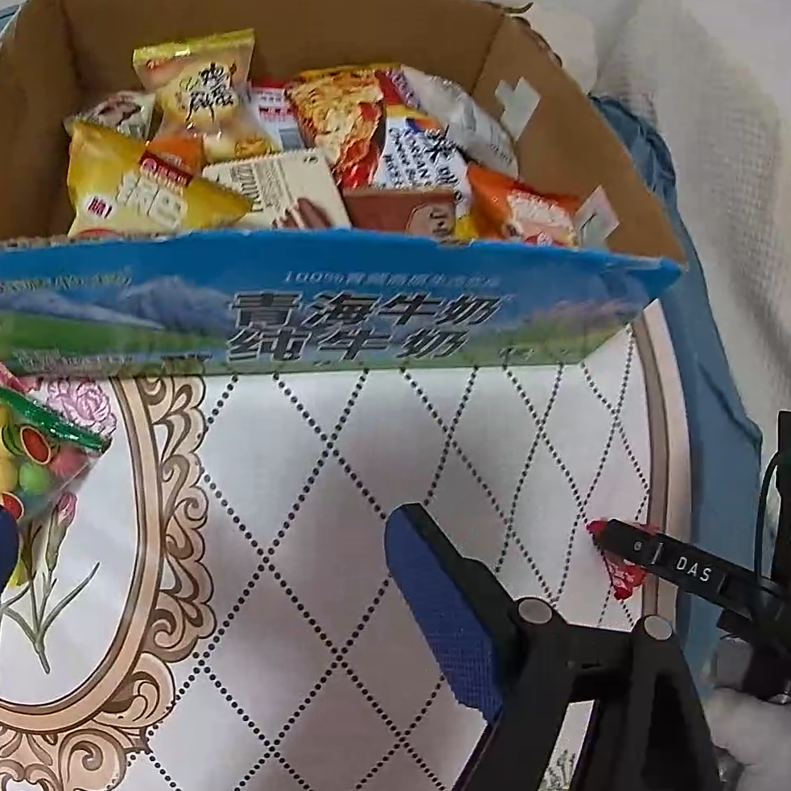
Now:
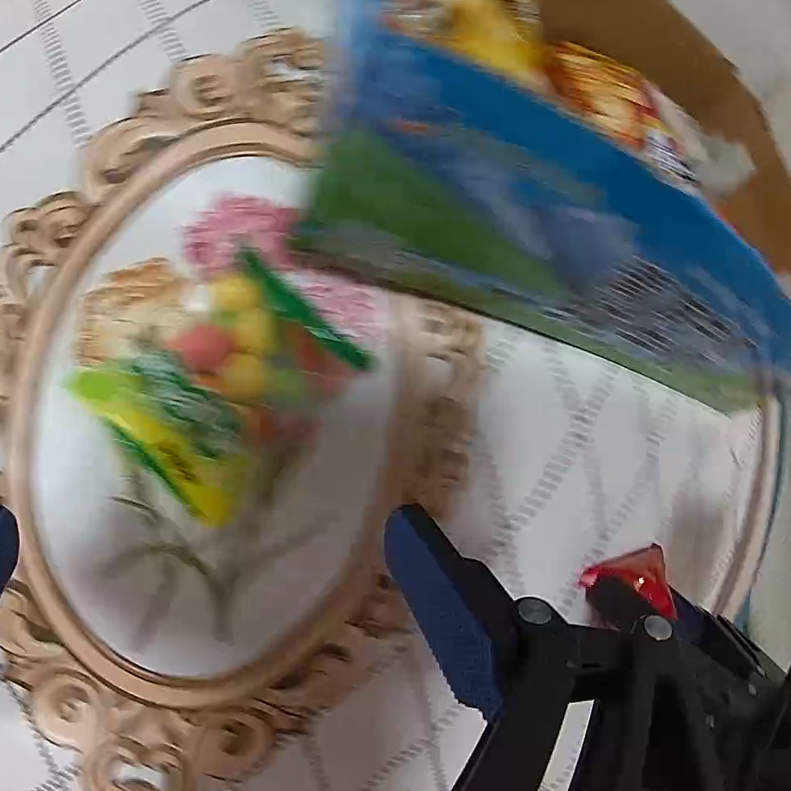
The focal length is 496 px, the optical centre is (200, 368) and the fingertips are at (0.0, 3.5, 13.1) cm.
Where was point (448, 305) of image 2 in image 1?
[161, 378]
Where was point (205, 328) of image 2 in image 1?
out of view
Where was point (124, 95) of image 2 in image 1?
out of view
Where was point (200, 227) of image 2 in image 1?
out of view
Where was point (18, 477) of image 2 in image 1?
out of view
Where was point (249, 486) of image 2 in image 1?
[32, 554]
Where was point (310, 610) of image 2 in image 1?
[111, 644]
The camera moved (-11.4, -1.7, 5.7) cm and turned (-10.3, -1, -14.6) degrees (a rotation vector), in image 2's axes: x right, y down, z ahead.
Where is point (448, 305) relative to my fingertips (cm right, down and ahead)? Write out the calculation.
In image 1: (161, 378)
Lens distortion: too large to triangulate
Depth by eye: about 19.0 cm
Right of the camera: about 10.5 cm
Down from the camera: about -2.7 cm
Offset = (right, down, depth) - fingertips = (10.5, -2.7, 19.0) - (0.0, 3.5, 13.1) = (10.5, -6.2, 5.9) cm
Would closing now pinch that exact spot? no
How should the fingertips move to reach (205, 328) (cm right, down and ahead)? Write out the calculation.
In image 1: out of view, so can't triangulate
Depth by eye: about 19.3 cm
Right of the camera = (x - centre x) * depth / focal length = (205 - 200) * 19.3 / 496 = 0.2 cm
Down from the camera = (y - centre y) * depth / focal length = (328 - 368) * 19.3 / 496 = -1.6 cm
Offset = (right, down, depth) - fingertips = (0.2, -1.6, 19.3) - (0.0, 3.5, 13.1) = (0.2, -5.1, 6.2) cm
Would closing now pinch that exact spot? no
